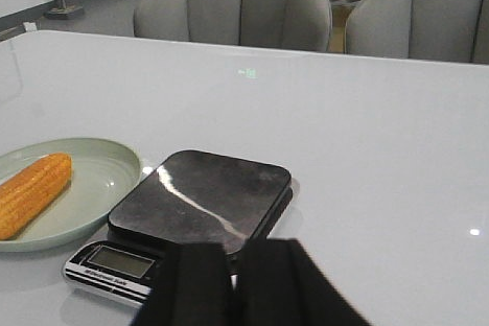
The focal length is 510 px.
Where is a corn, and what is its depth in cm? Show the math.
Pixel: (5, 211)
Edge pixels: (9, 178), (35, 216)
Size in pixels = √((35 − 9)² + (216 − 178)²) = 46 px
True size ≈ 4.6 cm
Depth = focal length × true size / size in pixels = 510 × 4.6 / 46 = 51.0 cm
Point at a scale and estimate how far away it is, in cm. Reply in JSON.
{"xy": [202, 198], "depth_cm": 47.6}
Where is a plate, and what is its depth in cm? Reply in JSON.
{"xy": [107, 167], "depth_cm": 59.5}
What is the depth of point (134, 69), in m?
0.918
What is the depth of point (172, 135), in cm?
68.0
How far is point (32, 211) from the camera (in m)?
0.507
